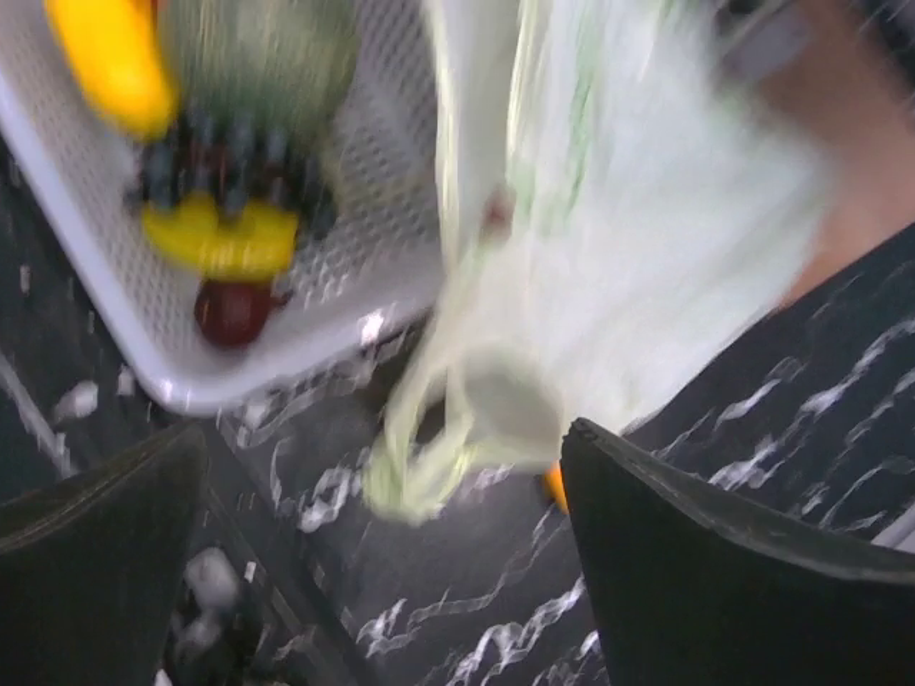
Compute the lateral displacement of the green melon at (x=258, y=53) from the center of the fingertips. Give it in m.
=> Estimate: 0.066 metres to the left.
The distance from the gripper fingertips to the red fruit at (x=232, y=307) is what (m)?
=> It's 0.254 metres.
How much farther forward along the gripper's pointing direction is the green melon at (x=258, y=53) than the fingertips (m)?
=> The green melon at (x=258, y=53): 0.254 metres.
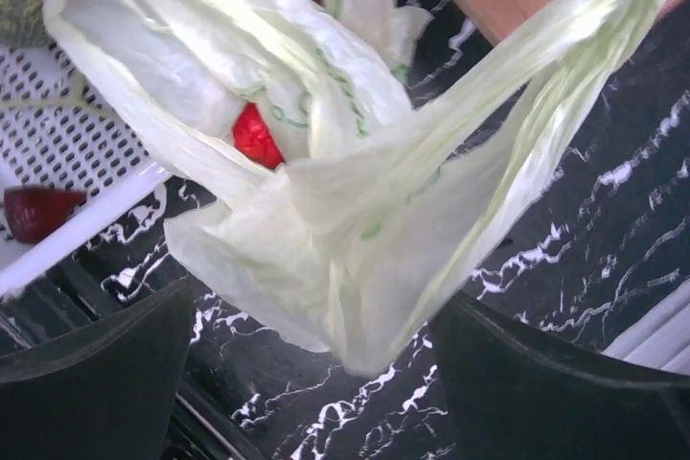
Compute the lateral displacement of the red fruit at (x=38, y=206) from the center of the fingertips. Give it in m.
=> Estimate: 0.223 metres to the left.
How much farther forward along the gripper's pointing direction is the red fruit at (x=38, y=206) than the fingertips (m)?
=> The red fruit at (x=38, y=206): 0.156 metres.
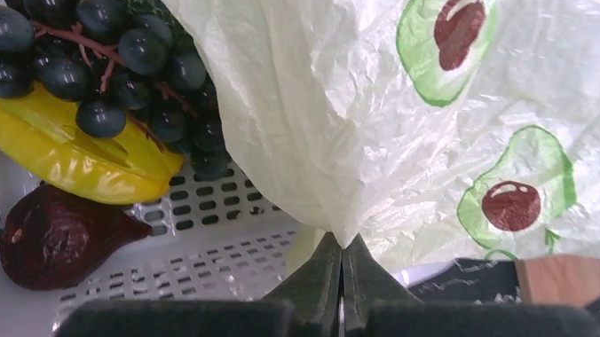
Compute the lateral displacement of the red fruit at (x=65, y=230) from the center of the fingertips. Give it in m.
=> Estimate: 0.128 metres to the left.
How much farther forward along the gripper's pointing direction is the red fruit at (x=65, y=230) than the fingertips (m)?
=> The red fruit at (x=65, y=230): 0.018 metres.
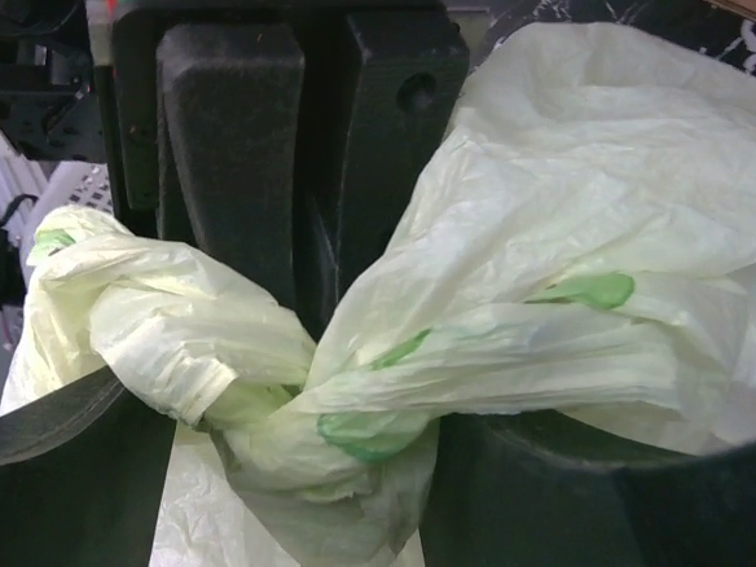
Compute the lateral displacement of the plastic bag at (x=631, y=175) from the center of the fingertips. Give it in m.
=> Estimate: 0.065 metres to the right.
